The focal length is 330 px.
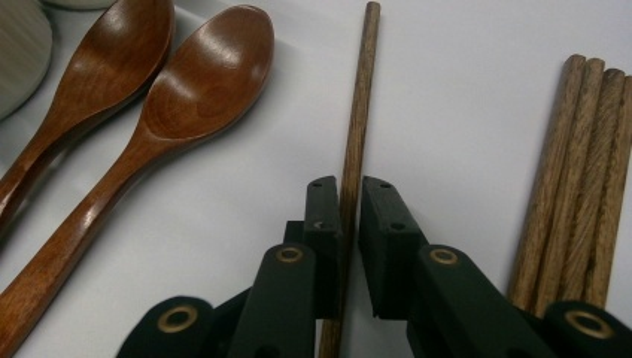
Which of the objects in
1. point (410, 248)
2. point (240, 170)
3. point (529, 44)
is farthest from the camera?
point (529, 44)

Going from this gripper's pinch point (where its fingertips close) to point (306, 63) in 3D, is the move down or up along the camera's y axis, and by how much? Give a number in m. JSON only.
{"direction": "up", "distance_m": 0.058}

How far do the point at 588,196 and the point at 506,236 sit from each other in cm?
3.1

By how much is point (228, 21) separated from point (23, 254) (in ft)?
0.38

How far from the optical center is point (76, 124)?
0.12 meters

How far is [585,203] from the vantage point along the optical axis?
0.11 m

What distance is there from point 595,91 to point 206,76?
15.8 centimetres

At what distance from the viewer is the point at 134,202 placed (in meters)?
0.12

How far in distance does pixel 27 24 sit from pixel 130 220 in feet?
0.30

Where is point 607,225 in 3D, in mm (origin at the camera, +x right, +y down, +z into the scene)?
(98, 16, 108)

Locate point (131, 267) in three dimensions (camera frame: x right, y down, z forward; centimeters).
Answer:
(-6.3, 3.0, 11.0)

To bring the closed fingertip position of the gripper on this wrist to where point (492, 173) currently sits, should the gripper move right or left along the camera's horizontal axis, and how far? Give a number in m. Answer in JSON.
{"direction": "right", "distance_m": 0.058}

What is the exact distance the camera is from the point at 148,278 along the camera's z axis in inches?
4.26

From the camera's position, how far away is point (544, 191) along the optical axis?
11.2 cm

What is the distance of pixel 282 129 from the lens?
13.1cm

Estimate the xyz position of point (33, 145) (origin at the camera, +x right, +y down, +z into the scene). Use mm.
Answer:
(-100, -12, 114)

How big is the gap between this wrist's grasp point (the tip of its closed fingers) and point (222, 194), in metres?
0.04

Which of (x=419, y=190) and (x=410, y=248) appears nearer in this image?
(x=410, y=248)

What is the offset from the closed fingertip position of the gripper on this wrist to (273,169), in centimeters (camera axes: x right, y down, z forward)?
(-2.5, -1.0, 1.1)

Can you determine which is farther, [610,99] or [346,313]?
[610,99]

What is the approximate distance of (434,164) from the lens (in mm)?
124

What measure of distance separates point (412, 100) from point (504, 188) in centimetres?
5.0

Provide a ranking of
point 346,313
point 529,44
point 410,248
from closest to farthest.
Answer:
point 410,248 < point 346,313 < point 529,44

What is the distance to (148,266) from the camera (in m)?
0.11

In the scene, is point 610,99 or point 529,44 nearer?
point 610,99

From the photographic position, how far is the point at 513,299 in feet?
0.33

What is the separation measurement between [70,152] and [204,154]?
0.176 feet
